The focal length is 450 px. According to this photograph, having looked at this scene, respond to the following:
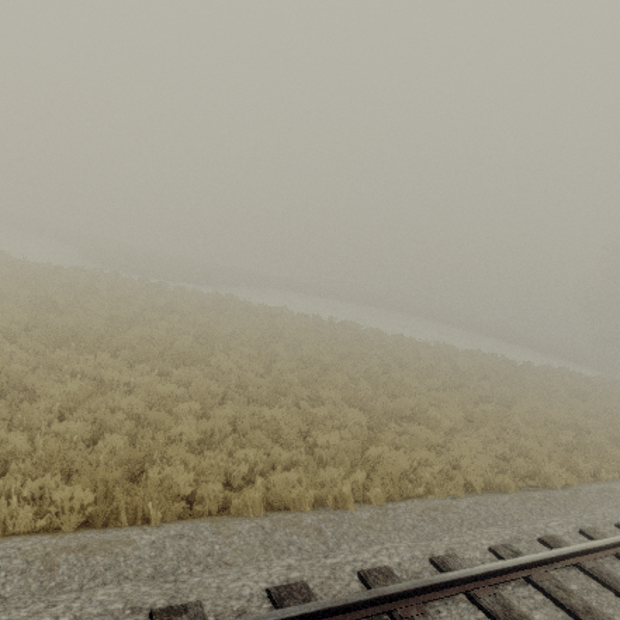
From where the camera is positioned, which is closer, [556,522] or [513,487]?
[556,522]

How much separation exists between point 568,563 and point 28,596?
622 cm

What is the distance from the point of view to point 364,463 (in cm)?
809

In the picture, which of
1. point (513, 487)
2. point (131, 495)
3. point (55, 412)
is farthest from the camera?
point (513, 487)

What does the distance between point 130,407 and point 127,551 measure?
455cm

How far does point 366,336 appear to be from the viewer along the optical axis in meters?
24.9

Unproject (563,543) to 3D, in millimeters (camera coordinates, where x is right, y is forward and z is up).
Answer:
(3604, 6287, -3349)

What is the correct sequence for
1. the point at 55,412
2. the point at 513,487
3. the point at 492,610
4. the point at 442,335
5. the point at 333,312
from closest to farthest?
the point at 492,610, the point at 55,412, the point at 513,487, the point at 333,312, the point at 442,335

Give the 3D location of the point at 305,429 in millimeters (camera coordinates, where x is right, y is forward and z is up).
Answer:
(-95, 9438, -2581)

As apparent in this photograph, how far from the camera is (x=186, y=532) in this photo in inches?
195

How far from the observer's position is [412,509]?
6670 mm

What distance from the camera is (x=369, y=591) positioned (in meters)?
4.13

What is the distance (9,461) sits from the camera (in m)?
6.03

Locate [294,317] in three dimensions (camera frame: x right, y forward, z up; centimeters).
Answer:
(-92, 2629, -52)

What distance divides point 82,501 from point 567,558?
6.36m

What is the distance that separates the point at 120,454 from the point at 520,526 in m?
6.13

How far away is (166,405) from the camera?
883 cm

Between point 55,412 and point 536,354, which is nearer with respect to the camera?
point 55,412

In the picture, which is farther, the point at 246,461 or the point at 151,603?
the point at 246,461

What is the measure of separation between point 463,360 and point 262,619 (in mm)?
21224
